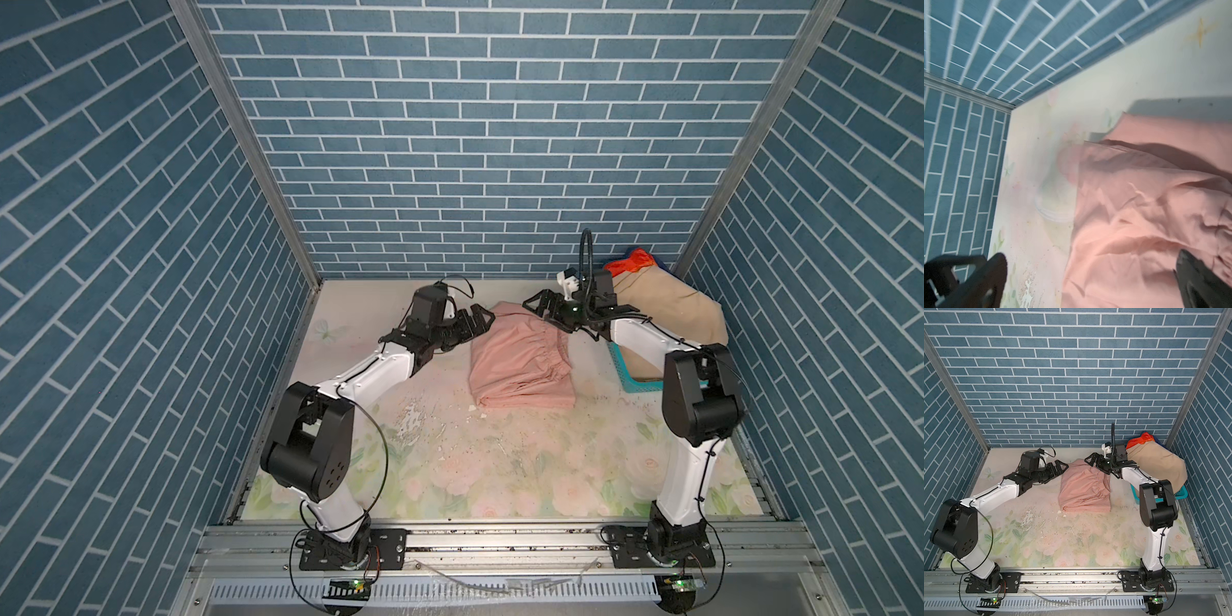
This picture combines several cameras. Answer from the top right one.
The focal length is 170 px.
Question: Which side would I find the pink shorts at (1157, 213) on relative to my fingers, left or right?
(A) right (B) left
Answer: A

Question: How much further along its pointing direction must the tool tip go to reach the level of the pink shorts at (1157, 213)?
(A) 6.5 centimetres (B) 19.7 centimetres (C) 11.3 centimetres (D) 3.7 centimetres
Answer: A

